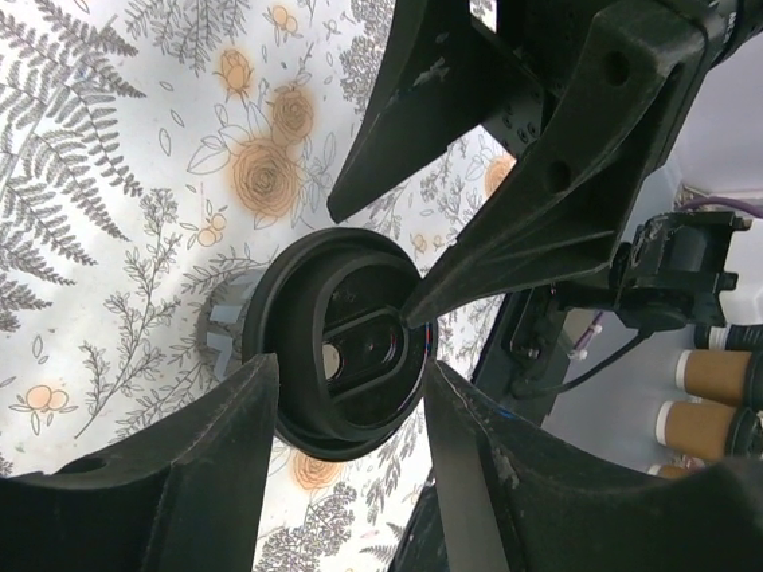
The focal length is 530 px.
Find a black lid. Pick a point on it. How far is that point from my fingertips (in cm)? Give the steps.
Where the fingertips would meet: at (349, 369), depth ≈ 14.9 cm
Black lid: at (340, 345), depth ≈ 19.3 cm
Forward = object depth - fingertip depth = 19.3 - 14.9 = 4.4 cm
Right of the fingertips ≈ -0.4 cm
Down from the fingertips ≈ -0.3 cm
Distance = sqrt(forward^2 + right^2 + down^2) = sqrt(4.4^2 + (-0.4)^2 + (-0.3)^2) = 4.4 cm
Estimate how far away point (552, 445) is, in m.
0.085
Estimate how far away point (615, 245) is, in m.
0.184
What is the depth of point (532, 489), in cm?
6.1
